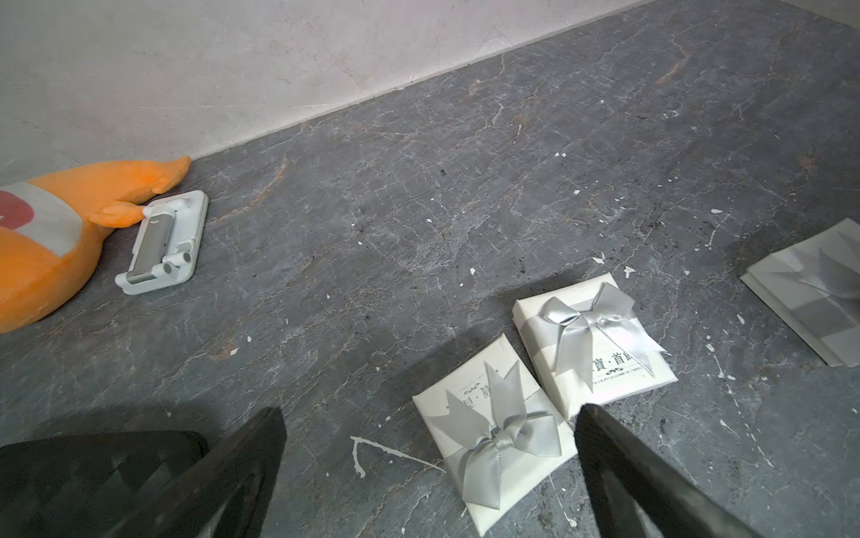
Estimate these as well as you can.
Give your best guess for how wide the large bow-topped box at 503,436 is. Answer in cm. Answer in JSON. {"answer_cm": 7.1}
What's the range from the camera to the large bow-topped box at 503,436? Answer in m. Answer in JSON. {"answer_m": 0.173}
